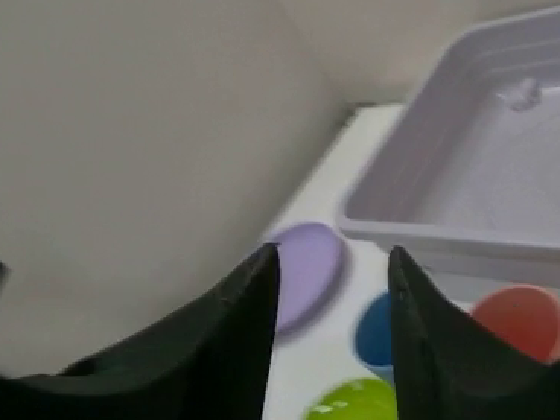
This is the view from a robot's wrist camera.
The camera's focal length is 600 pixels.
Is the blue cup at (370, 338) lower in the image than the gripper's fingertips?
Yes.

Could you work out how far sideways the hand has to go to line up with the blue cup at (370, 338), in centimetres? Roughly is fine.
Estimate: 2 centimetres to the right.

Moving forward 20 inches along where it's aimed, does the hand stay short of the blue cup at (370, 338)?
no

